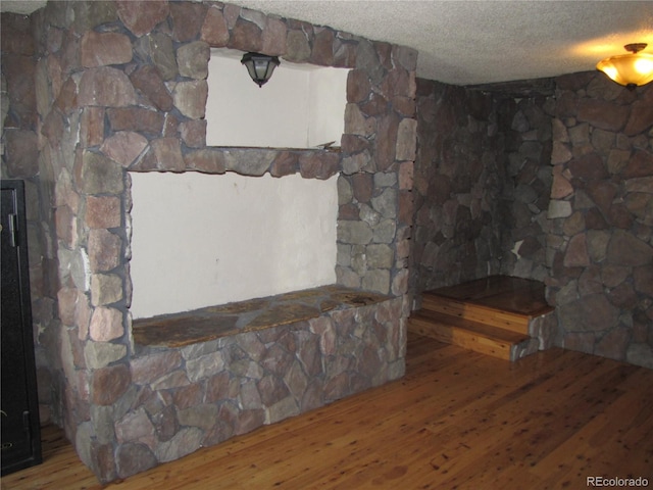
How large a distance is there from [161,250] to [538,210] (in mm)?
4293

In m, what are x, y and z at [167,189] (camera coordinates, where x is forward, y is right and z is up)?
(3.15, -0.94, 0.33)

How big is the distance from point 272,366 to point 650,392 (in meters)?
2.68

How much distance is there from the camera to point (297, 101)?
3.77 metres

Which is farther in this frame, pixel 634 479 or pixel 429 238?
pixel 429 238

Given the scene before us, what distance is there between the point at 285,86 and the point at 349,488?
257cm

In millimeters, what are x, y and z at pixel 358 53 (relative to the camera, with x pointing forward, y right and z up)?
(3355, 203, 1209)

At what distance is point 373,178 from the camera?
376cm

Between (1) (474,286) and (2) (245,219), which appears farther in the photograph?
(1) (474,286)

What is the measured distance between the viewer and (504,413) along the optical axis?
3.34 metres

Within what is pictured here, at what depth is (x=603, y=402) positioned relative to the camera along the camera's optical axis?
3539 mm

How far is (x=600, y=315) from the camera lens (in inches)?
174

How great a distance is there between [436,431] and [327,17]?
2.42 m

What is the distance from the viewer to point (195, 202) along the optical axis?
3.28m

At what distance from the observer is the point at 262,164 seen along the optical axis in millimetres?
2936

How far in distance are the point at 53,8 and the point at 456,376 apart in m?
3.39

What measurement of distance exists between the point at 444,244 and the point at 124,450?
371cm

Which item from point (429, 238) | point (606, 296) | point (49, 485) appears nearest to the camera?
point (49, 485)

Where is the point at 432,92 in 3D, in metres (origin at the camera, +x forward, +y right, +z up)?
(5.04, 1.00, 1.45)

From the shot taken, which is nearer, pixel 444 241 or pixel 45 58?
pixel 45 58

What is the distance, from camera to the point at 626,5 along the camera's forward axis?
2.56 meters

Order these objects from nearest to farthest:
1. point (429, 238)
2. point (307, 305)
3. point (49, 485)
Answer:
point (49, 485)
point (307, 305)
point (429, 238)

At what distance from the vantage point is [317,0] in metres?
2.60
